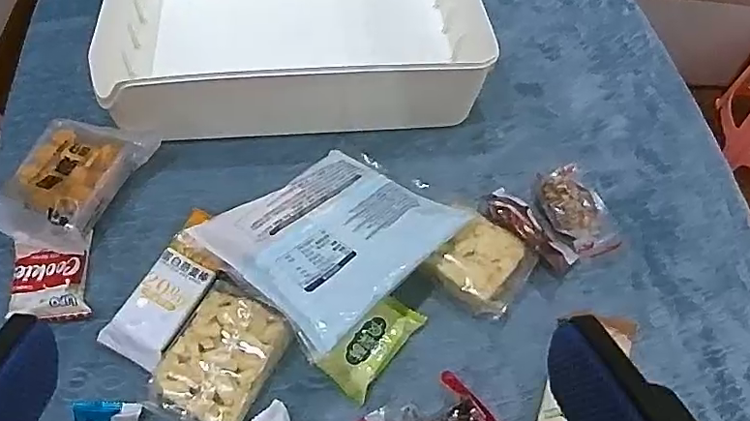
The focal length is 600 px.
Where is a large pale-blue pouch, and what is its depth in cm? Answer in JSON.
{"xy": [331, 243], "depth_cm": 37.8}
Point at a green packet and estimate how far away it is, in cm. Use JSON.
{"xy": [372, 345], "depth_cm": 37.9}
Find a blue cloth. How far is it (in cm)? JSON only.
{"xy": [621, 98], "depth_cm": 50.8}
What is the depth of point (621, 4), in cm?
58.6
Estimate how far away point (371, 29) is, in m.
0.568
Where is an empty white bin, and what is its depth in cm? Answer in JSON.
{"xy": [292, 25], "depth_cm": 57.4}
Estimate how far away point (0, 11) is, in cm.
146.1
